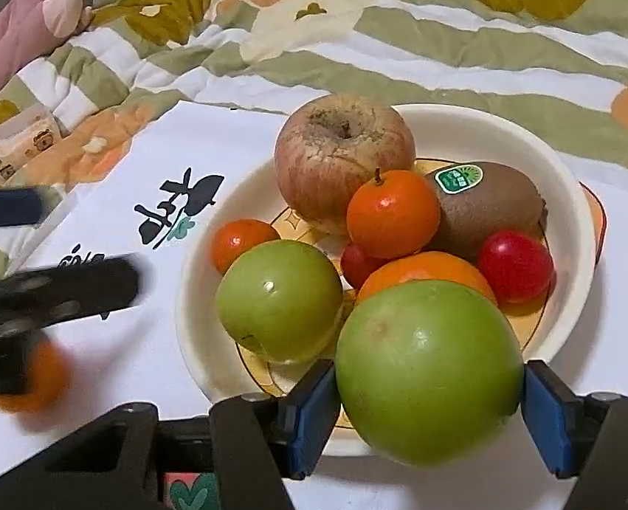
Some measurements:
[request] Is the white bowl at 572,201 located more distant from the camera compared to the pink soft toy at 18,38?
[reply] Nope.
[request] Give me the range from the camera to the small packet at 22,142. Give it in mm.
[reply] Depth: 875 mm.
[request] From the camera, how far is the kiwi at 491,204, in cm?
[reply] 23.1 cm.
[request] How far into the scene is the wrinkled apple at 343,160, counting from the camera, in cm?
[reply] It's 24.9 cm away.
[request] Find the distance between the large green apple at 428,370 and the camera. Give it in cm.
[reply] It's about 11.8 cm away.
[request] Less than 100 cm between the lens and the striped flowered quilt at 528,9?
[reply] Yep.
